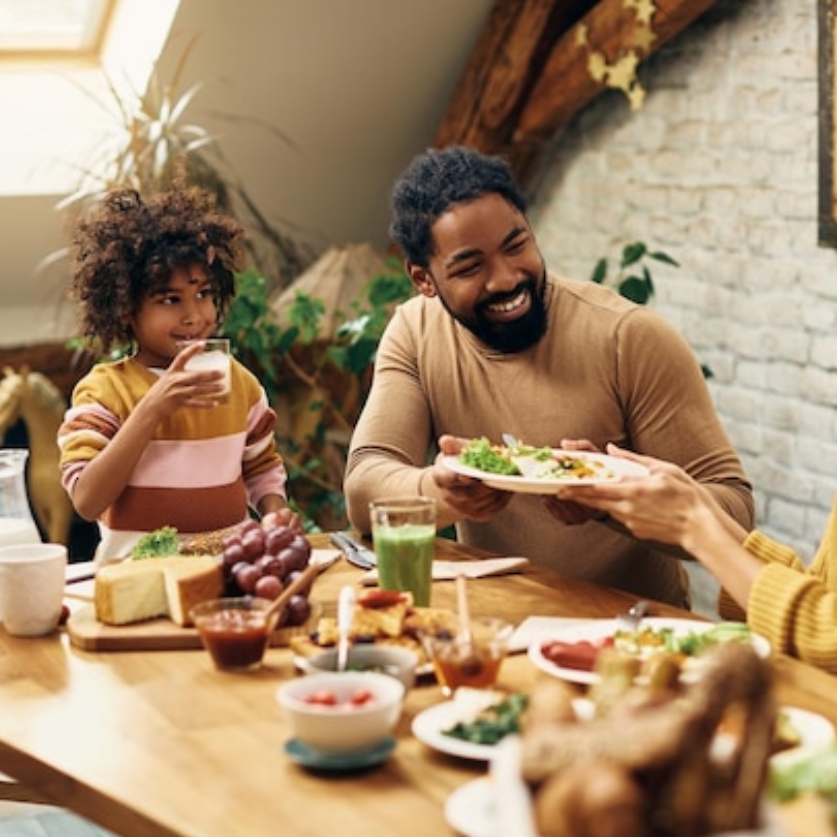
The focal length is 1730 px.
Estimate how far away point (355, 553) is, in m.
2.719
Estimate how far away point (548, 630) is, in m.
2.285
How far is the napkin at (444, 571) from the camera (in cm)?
264.6
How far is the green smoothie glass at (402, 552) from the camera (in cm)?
238.1
